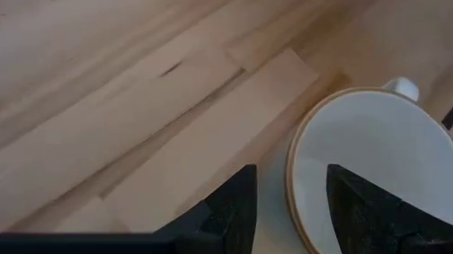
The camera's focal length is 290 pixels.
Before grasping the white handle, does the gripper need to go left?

No.

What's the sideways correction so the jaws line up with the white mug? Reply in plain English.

2 in to the right or so.

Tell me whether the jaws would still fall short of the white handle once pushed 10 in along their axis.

No.

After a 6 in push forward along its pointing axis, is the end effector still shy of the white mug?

No.

